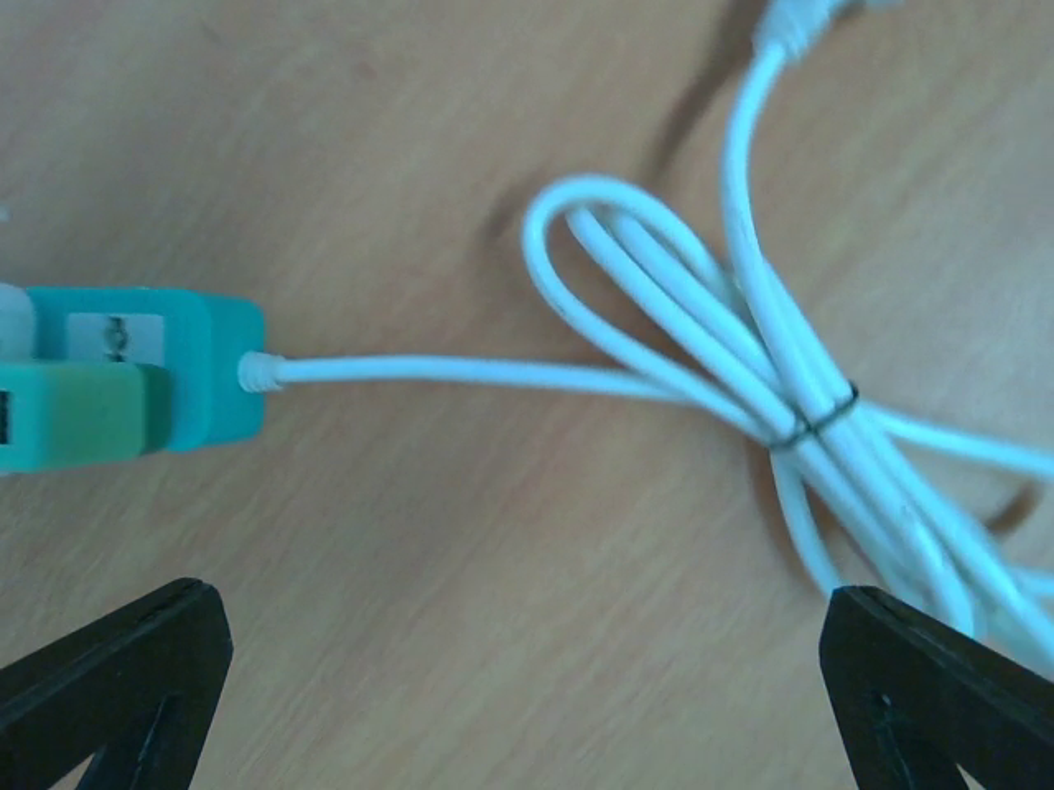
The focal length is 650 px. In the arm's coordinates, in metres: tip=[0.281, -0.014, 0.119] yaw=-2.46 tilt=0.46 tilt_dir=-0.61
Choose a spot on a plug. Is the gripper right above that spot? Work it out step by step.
Plug: pixel (188, 333)
Where the gripper would land: (575, 491)
Gap right in the picture ≈ -0.113 m
Gap up in the picture ≈ 0.048 m
Picture right, in the arm's axes = (cos(yaw), sin(yaw)) = (cos(-2.46), sin(-2.46)) = (-0.777, -0.630)
Picture up, in the arm's axes = (-sin(yaw), cos(yaw)) = (0.630, -0.777)
Move = gap right × picture right + gap up × picture up = -0.113 × (-0.777, -0.630) + 0.048 × (0.630, -0.777) = (0.118, 0.034) m
Goal = tip + move = (0.281, -0.014) + (0.118, 0.034) = (0.399, 0.020) m
Distance to move = √(0.118² + 0.034²) = 0.123 m
Lined up (within 0.02 m)? 0.123 ≥ 0.02, so no
